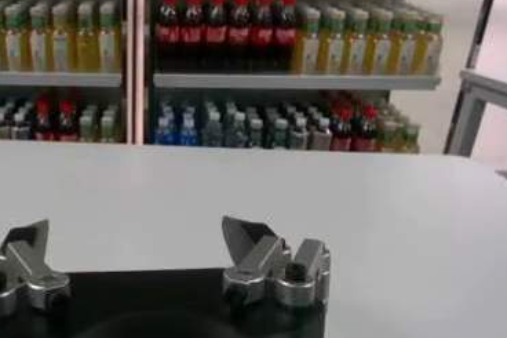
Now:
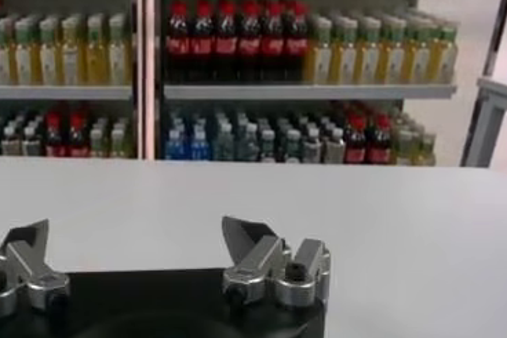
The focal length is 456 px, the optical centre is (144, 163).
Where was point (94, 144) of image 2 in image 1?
[83, 130]
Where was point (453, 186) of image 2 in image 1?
[428, 173]
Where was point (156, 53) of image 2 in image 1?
[146, 40]
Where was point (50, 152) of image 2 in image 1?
[39, 138]
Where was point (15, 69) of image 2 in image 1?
[5, 55]
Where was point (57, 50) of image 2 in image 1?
[47, 36]
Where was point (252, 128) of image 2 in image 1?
[241, 117]
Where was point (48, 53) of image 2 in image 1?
[38, 39]
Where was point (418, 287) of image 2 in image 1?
[386, 265]
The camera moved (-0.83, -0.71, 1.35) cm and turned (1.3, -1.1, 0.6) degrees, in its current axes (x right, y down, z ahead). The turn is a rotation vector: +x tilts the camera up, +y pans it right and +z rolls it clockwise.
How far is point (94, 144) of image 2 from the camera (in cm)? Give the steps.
In image 1: (83, 130)
Lens distortion: small
Corrected for the turn = (83, 130) rotated by (-1.3, 1.1, -0.6) degrees = (92, 141)
Parallax in y = 141 − 144 = -3 px, too small to triangulate
Estimated depth ≈ 149.1 cm
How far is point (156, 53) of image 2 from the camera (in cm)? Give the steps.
In image 1: (146, 40)
Lens distortion: small
Corrected for the turn = (146, 40) rotated by (-1.3, 1.1, -0.6) degrees = (153, 51)
Parallax in x = 153 − 156 = -3 px, too small to triangulate
Estimated depth ≈ 129.5 cm
